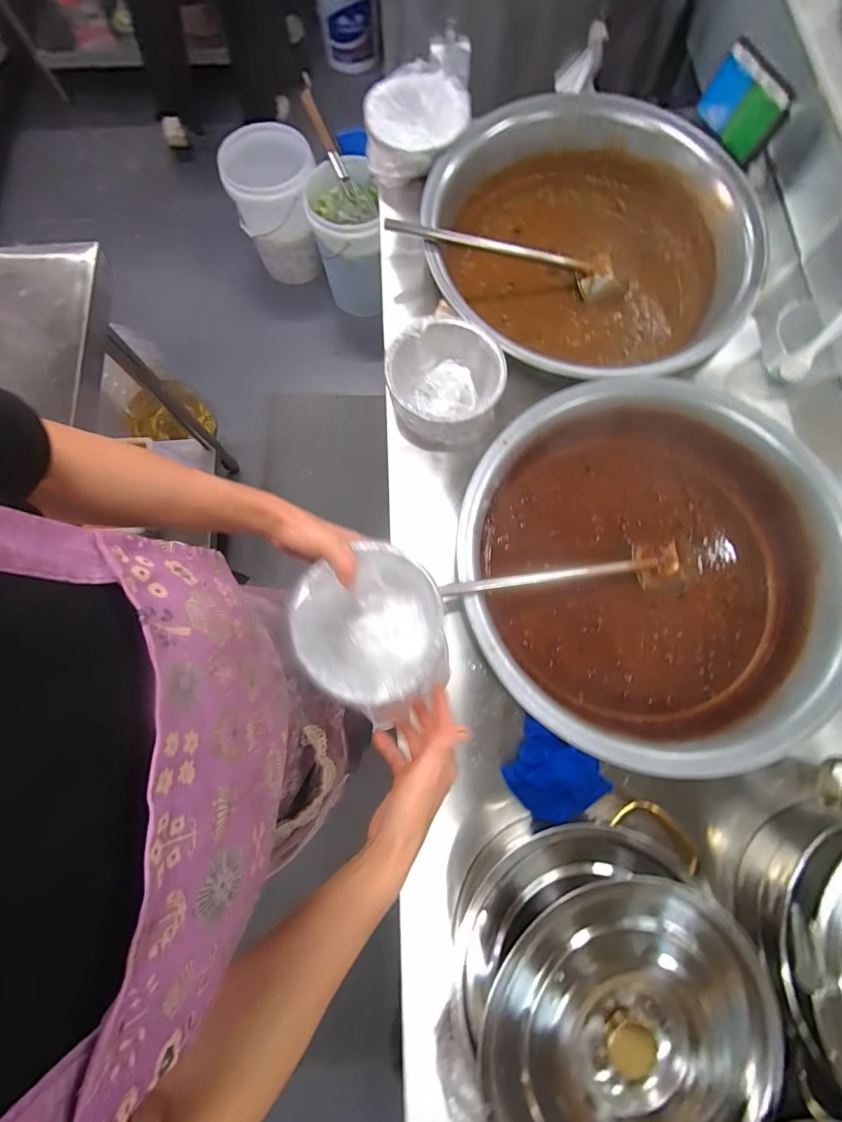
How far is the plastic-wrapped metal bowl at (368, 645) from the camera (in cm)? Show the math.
Opposite edges: (376, 541), (376, 728)
True size: about 20.8 cm
Size in the image = 728 - 541 = 187 px
Focal length: about 420 px
Depth = focal length * true size / size in the image = 420 * 20.8 / 187 = 46.7 cm
